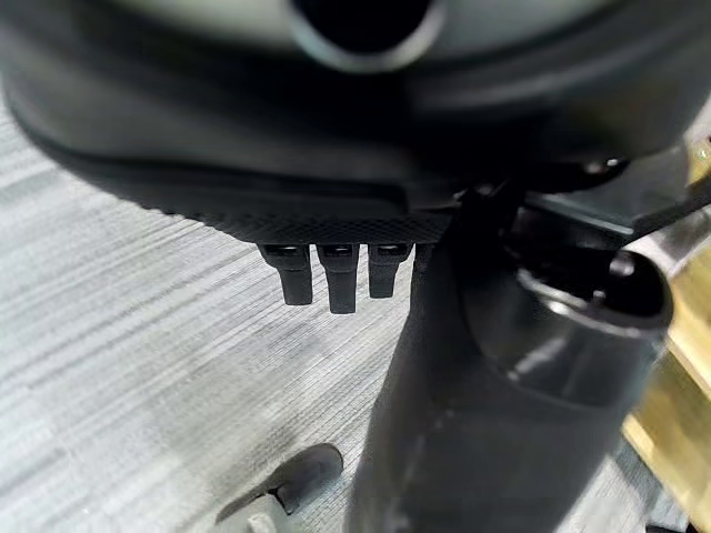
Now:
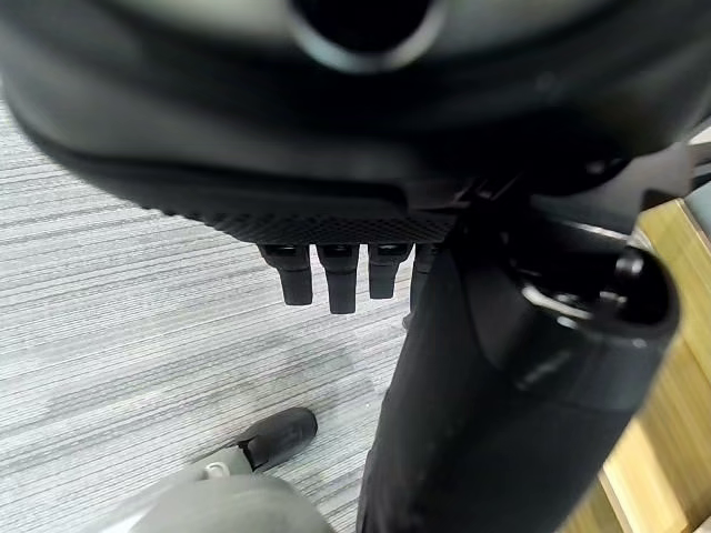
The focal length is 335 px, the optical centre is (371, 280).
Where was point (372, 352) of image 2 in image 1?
hidden
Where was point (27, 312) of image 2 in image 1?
[171, 417]
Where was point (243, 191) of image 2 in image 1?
on the gripper
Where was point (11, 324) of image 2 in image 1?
[161, 434]
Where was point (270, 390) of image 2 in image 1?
hidden
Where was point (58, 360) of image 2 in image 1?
[218, 450]
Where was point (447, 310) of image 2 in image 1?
on the gripper
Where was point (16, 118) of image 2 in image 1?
on the gripper
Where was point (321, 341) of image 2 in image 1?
hidden
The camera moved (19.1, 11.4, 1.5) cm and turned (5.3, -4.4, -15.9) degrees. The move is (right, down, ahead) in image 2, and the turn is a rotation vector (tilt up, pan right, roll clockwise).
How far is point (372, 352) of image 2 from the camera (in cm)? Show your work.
Same point in image 1: hidden, so can't triangulate
Depth ≈ 58.3 cm
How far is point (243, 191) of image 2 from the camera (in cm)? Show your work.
Same point in image 1: it moves with the camera, so can't triangulate
Depth ≈ 6.2 cm
